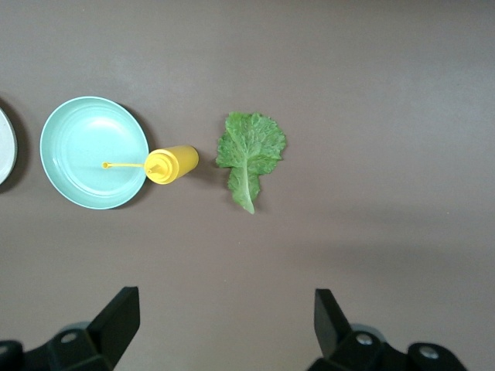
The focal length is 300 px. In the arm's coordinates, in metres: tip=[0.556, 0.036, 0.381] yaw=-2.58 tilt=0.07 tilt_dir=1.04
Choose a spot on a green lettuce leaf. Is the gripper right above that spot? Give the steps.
Green lettuce leaf: pixel (251, 143)
Going straight down, the gripper lands at: (255, 189)
Offset right in the picture: about -0.005 m
Offset up in the picture: about 0.080 m
Picture right, in the arm's axes = (cos(yaw), sin(yaw)) = (cos(-2.58), sin(-2.58)) = (-0.846, -0.533)
Picture up, in the arm's axes = (-sin(yaw), cos(yaw)) = (0.533, -0.846)
Move = offset right * picture right + offset up * picture up = -0.005 * (-0.846, -0.533) + 0.080 * (0.533, -0.846) = (0.047, -0.065) m
Goal = tip + move = (0.556, 0.036) + (0.047, -0.065) = (0.603, -0.029) m
Distance to move = sqrt(0.047^2 + (-0.065)^2) = 0.080 m
Lined up (within 0.02 m)? 0.080 >= 0.02, so no
